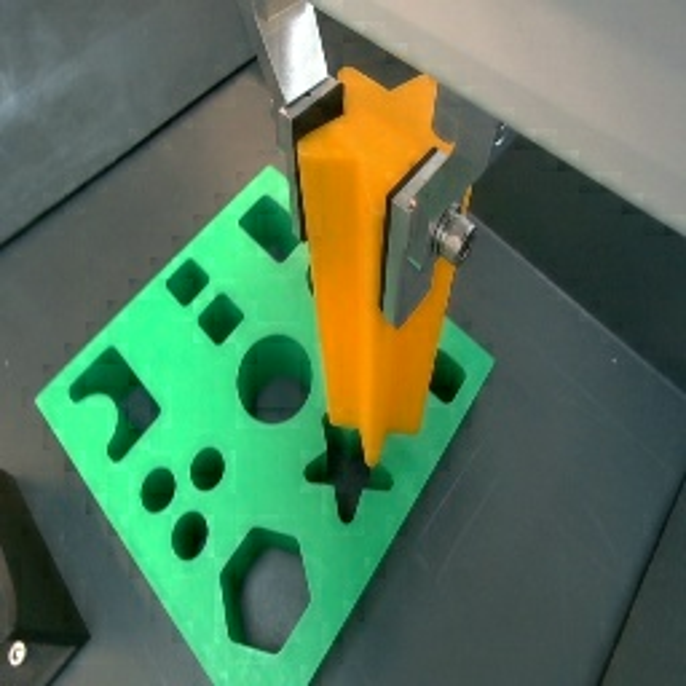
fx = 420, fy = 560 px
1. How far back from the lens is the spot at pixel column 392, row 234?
11 cm
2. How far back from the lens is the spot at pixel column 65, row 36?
40 cm
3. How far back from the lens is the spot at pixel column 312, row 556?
25 cm
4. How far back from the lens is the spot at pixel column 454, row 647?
27 cm
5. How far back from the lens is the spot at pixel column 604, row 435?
33 cm
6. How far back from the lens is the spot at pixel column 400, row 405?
19 cm
